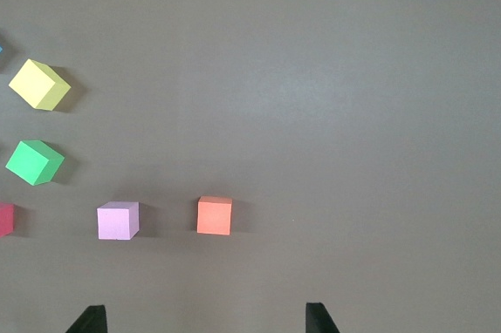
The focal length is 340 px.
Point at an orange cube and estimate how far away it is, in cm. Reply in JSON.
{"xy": [214, 209], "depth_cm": 62.6}
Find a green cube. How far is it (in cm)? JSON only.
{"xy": [33, 161], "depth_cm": 61.7}
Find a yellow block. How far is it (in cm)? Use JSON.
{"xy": [39, 85], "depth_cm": 59.4}
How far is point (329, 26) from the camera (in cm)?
62.3
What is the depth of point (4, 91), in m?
0.657
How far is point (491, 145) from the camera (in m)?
0.650
